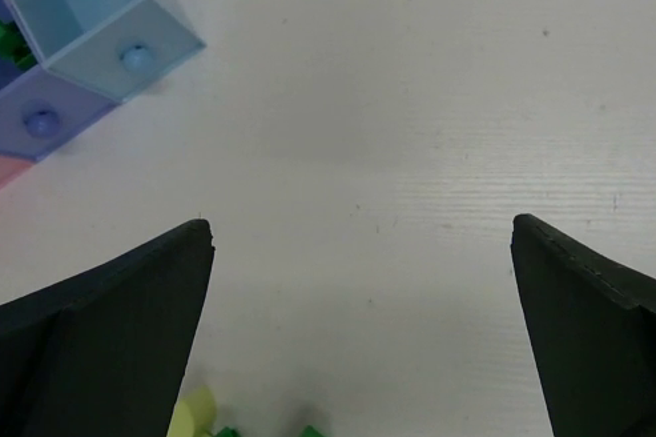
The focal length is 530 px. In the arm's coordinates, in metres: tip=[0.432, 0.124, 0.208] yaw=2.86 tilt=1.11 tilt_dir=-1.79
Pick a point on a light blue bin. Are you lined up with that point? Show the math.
Light blue bin: at (97, 31)
Spot straight below the gripper: (409, 260)
Gap right in the image ≈ -0.166 m
Gap up in the image ≈ 0.125 m
Image right, in the arm's axes = (cos(yaw), sin(yaw)) = (cos(2.86), sin(2.86)) = (-0.961, 0.278)
Image up, in the arm's axes = (-sin(yaw), cos(yaw)) = (-0.278, -0.961)
Move = gap right · image right + gap up · image up = -0.166 · (-0.961, 0.278) + 0.125 · (-0.278, -0.961) = (0.125, -0.166) m
Target = tip + move = (0.432, 0.124) + (0.125, -0.166) = (0.557, -0.042) m
Distance to move = √(0.125² + (-0.166)²) = 0.208 m
Lined up (within 0.02 m)? 0.208 ≥ 0.02, so no
